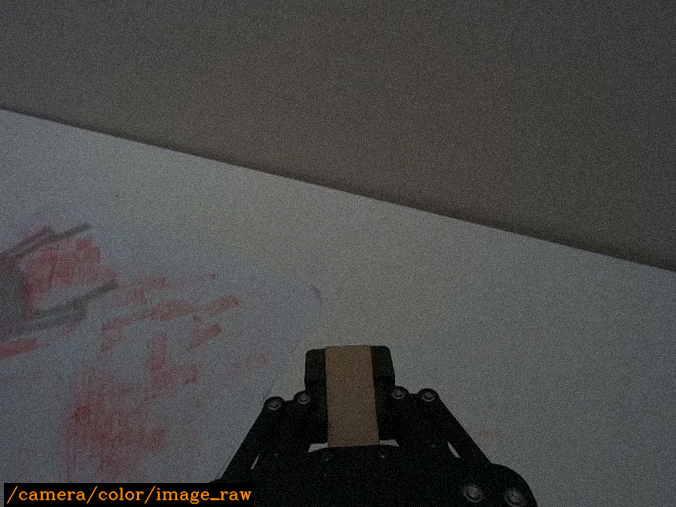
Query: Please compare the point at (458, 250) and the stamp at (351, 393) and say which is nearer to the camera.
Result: The stamp at (351, 393)
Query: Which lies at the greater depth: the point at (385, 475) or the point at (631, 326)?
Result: The point at (631, 326)
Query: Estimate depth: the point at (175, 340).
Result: 28.4 cm
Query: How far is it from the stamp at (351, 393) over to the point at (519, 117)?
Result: 25.6 cm
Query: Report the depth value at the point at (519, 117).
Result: 30.7 cm
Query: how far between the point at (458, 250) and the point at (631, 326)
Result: 13.2 cm
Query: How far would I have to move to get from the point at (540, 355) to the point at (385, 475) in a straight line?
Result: 21.8 cm
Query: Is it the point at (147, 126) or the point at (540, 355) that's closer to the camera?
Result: The point at (540, 355)
